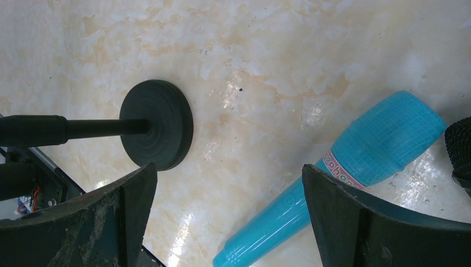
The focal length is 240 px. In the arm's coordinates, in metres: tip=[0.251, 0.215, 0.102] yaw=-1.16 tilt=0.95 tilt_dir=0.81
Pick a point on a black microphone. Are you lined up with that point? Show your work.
Black microphone: pixel (458, 130)
Going straight down, the gripper lands at: (275, 155)
Gap right in the picture ≈ 0.125 m
Gap up in the picture ≈ 0.024 m
Picture right, in the arm's axes = (cos(yaw), sin(yaw)) = (cos(-1.16), sin(-1.16)) = (0.399, -0.917)
Picture up, in the arm's axes = (-sin(yaw), cos(yaw)) = (0.917, 0.399)
Move = gap right × picture right + gap up × picture up = 0.125 × (0.399, -0.917) + 0.024 × (0.917, 0.399) = (0.072, -0.105) m
Goal = tip + move = (0.251, 0.215) + (0.072, -0.105) = (0.323, 0.110) m
Distance to move = √(0.072² + (-0.105)²) = 0.127 m
Lined up (within 0.02 m)? 0.127 ≥ 0.02, so no
